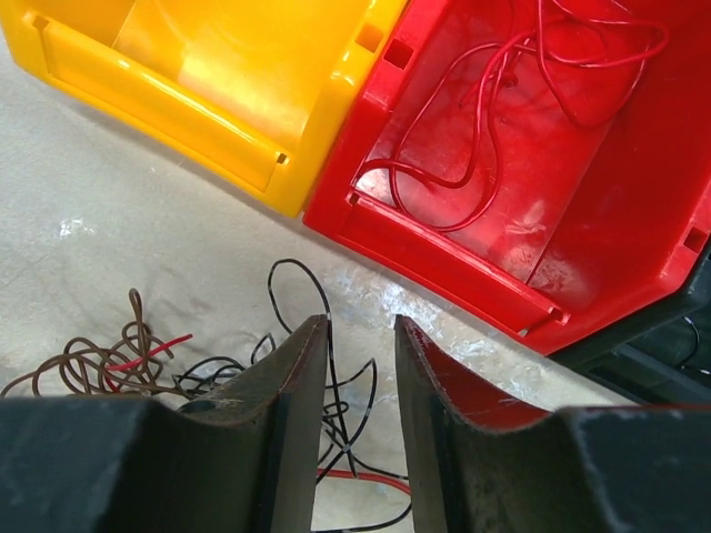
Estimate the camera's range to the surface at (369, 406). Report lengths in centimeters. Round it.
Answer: 21 cm, roughly.
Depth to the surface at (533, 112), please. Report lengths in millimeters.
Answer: About 210 mm from the camera.
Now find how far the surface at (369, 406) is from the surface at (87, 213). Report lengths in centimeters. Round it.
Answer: Close to 16 cm.
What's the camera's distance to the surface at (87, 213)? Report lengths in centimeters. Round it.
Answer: Depth: 19 cm.
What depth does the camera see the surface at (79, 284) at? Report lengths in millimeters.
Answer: Depth: 196 mm.
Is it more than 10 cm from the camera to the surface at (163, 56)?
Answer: Yes.
